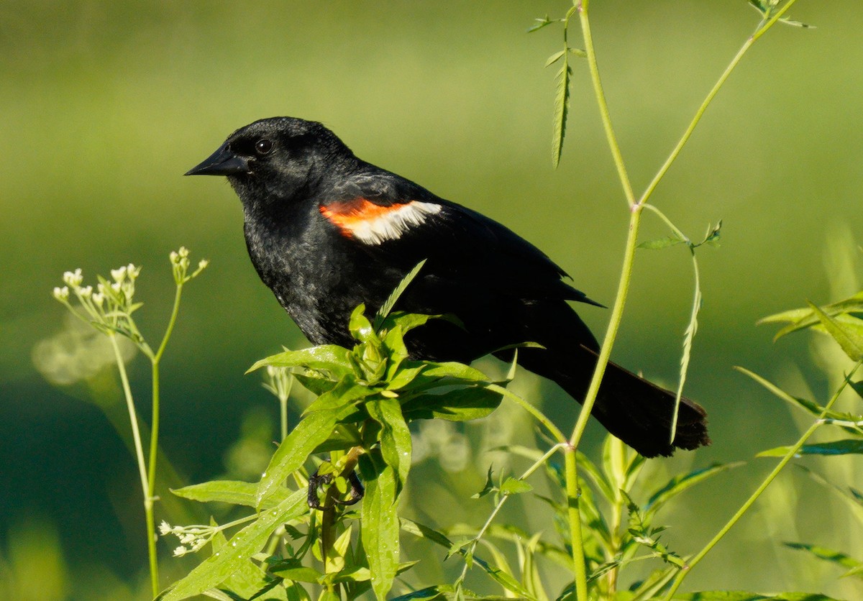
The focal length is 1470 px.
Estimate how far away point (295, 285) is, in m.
0.52
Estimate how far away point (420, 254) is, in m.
0.51
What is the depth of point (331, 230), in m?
0.52
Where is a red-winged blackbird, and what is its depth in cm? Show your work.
Pixel: (462, 272)
Edges: (212, 156), (708, 441)
Size in pixels = sqrt((708 - 212)^2 + (441 - 156)^2) = 572 px
Actual size ≈ 20.2 cm
Distance = focal length * actual size / size in pixels = 1470 * 20.2 / 572 = 51.9 cm
